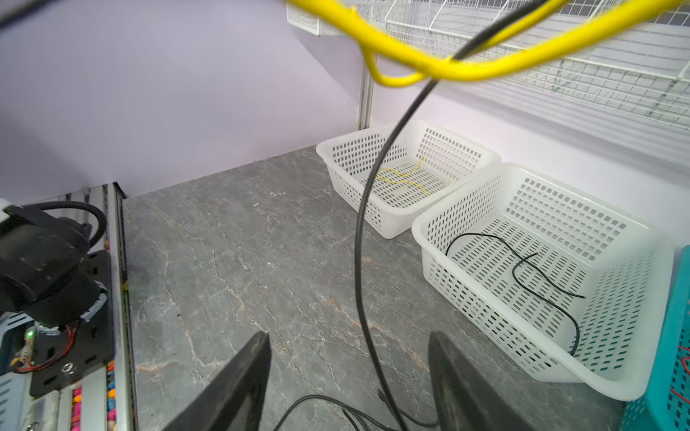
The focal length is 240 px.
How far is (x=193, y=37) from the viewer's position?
1.650ft

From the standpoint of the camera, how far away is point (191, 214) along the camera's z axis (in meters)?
0.50

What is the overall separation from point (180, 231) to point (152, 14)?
0.39 metres

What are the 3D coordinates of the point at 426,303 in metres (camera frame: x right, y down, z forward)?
(0.122, 0.143, 0.383)

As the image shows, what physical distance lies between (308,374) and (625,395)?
311 millimetres

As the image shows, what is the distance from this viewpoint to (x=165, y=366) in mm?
301

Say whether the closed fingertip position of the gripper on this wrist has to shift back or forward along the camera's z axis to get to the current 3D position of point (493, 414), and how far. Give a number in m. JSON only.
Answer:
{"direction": "back", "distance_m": 0.037}

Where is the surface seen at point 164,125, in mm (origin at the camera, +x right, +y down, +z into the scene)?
(-421, -175, 551)

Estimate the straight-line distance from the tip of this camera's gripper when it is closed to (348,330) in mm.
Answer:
276

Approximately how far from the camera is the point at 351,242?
1.531 feet

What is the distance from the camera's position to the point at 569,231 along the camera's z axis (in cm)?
46.4

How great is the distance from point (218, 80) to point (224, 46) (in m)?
0.07

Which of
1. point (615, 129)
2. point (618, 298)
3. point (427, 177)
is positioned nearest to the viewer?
point (618, 298)

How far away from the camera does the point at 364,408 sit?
28.2 cm

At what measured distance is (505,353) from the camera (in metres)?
0.33

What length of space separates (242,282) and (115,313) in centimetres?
16.7

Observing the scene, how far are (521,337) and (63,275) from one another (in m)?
0.54

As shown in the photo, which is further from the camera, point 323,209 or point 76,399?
point 323,209

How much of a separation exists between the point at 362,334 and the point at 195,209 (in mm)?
418

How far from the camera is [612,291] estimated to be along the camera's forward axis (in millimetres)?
360

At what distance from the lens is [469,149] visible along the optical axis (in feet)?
1.92

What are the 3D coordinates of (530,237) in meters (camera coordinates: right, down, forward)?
(0.375, 0.058, 0.499)

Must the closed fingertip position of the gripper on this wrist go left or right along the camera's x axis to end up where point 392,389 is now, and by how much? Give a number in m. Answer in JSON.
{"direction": "right", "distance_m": 0.055}

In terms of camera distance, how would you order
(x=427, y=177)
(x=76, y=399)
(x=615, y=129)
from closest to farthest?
(x=76, y=399) → (x=615, y=129) → (x=427, y=177)

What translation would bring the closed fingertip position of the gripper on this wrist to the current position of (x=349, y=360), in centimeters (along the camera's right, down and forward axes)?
(0.2, 13.8, 22.3)

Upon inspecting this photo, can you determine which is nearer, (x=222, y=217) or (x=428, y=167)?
(x=222, y=217)
